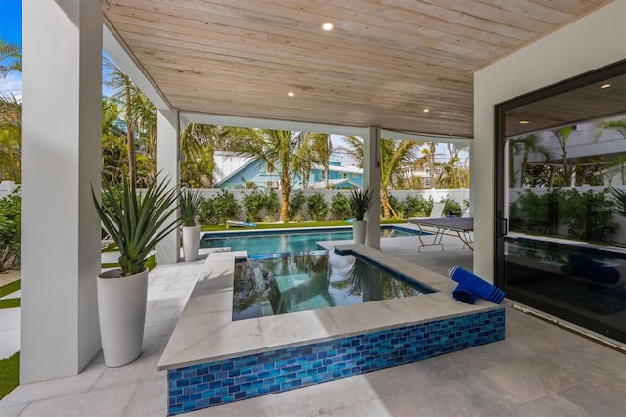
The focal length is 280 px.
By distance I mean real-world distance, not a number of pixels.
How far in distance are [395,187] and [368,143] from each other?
937 cm

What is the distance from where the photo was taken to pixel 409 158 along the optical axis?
11.9m

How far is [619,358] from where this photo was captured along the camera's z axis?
2.26m

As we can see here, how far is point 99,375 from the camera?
82.1 inches

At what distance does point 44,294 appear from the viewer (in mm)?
2023

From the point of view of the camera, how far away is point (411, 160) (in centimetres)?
1250

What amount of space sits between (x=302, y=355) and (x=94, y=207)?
2.04m

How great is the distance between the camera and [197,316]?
7.74ft

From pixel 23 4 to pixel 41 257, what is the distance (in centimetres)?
179

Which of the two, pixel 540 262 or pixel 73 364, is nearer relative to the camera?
pixel 73 364

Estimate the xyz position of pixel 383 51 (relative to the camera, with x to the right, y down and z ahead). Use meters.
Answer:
(0.83, -1.85, 3.32)

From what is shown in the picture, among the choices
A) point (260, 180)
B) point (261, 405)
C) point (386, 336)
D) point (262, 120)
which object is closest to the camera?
point (261, 405)

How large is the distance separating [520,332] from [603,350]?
0.56 meters

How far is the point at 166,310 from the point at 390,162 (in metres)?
10.4

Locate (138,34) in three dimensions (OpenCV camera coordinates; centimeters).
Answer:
(-183, -182, 297)

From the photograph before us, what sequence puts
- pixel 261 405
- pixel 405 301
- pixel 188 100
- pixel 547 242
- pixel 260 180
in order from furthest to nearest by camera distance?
pixel 260 180
pixel 188 100
pixel 547 242
pixel 405 301
pixel 261 405

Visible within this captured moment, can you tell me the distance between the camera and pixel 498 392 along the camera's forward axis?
1884 millimetres

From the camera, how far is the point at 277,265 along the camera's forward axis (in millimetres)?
5082

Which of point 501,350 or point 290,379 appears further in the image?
point 501,350

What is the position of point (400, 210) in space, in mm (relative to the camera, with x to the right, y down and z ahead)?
(4264, 119, 13750)

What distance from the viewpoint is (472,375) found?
2.06 meters

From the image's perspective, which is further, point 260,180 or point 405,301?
point 260,180

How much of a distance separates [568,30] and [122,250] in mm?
4649
